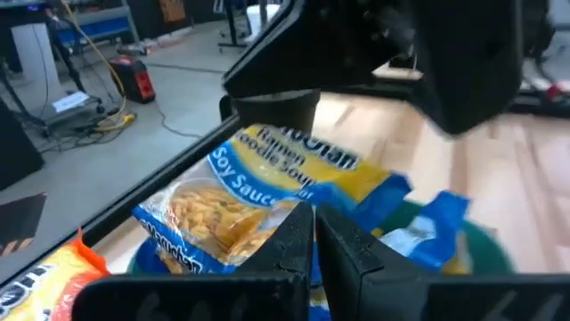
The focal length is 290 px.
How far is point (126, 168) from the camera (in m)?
1.97
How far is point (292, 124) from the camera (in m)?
0.36
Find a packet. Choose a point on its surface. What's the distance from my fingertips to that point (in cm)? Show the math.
Where the fingertips would meet: pixel (314, 213), depth ≈ 11.0 cm
Packet: pixel (212, 217), depth ≈ 16.1 cm
Ahead = object depth − fingertip depth = 16.1 − 11.0 = 5.1 cm
Right of the fingertips ≈ -5.2 cm
Down from the fingertips ≈ 1.1 cm
Straight-line distance = √(ahead² + right² + down²) = √(5.1² + (-5.2)² + 1.1²) = 7.4 cm
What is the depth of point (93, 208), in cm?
164.6
